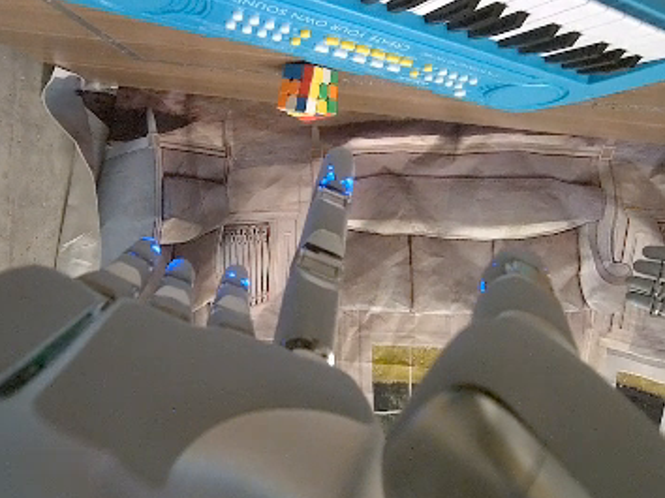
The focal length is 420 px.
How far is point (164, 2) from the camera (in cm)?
25.6
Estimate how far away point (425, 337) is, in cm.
84.6
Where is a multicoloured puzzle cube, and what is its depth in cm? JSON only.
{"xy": [310, 81], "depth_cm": 52.2}
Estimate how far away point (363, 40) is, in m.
0.285
